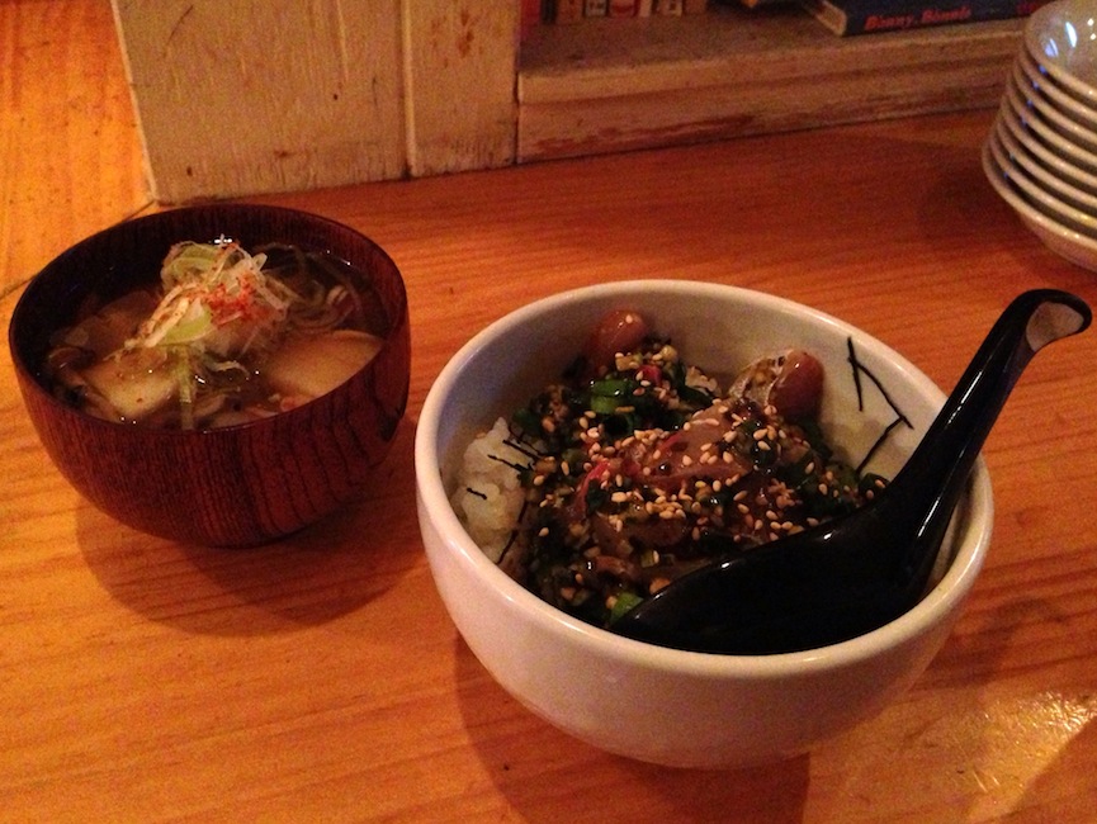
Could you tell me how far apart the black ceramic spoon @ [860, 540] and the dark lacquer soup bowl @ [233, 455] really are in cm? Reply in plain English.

The distance is about 17.6 cm.

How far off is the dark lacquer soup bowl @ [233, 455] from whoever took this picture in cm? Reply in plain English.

About 41.6 cm.

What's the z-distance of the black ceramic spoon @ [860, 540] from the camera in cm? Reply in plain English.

The black ceramic spoon @ [860, 540] sits about 39.6 cm away.

